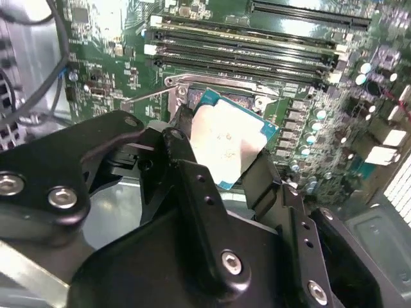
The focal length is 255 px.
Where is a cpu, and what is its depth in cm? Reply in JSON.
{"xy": [227, 144], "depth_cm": 14.4}
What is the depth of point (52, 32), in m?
0.222
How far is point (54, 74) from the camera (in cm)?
19.8
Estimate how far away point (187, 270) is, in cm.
6.3
